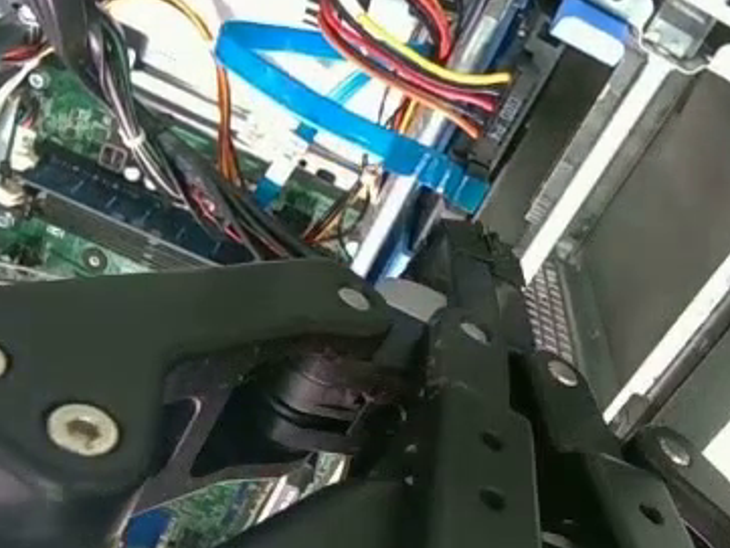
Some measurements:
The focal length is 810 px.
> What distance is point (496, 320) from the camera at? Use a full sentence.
Point (496, 320) has a depth from the camera of 13.8 cm.
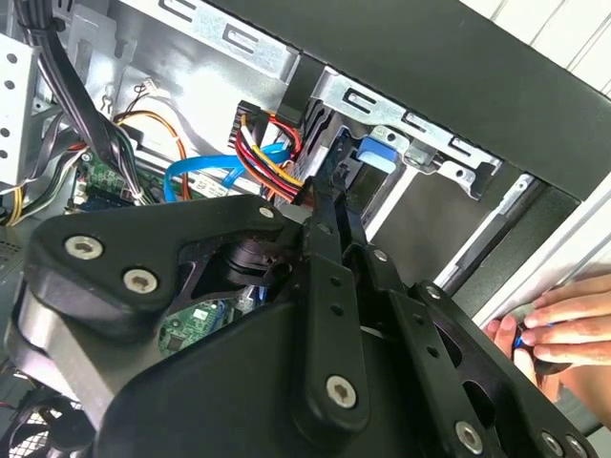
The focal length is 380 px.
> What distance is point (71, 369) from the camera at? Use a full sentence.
Point (71, 369) has a depth from the camera of 6.6 cm.
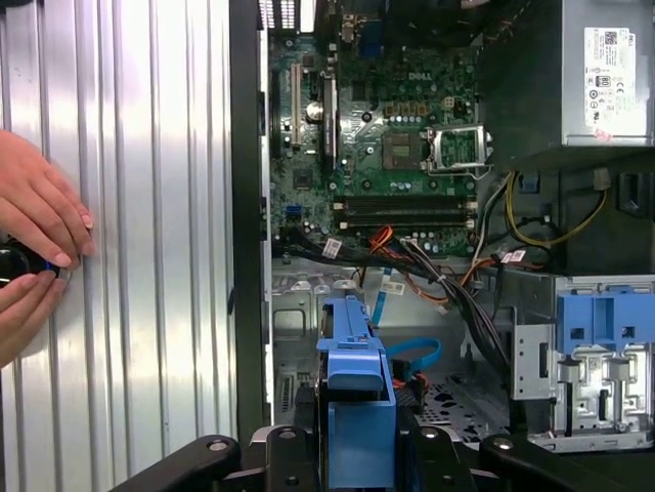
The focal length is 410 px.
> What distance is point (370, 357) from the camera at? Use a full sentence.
Point (370, 357) has a depth from the camera of 13.1 cm.
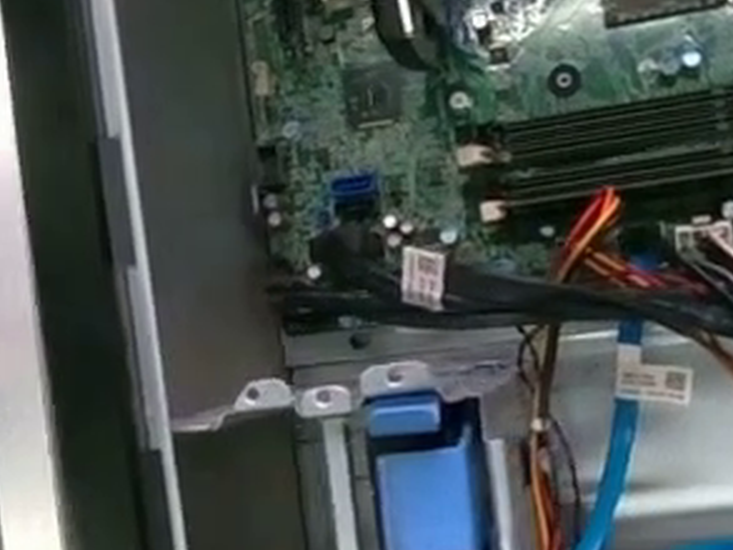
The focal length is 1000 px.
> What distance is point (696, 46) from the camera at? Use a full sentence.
Point (696, 46) has a depth from the camera of 35.3 cm.
